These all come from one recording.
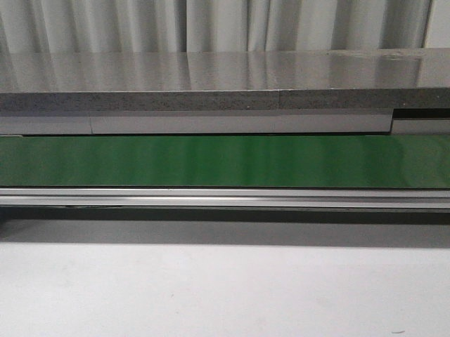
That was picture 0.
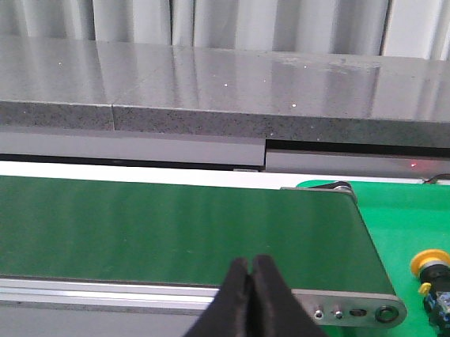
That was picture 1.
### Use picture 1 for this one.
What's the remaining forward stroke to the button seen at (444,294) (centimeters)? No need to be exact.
18

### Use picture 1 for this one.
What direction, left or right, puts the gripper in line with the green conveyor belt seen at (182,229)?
left

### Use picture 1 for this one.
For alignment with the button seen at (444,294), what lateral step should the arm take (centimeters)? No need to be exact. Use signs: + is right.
+16

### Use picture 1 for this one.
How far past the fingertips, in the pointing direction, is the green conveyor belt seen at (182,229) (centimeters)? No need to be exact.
20

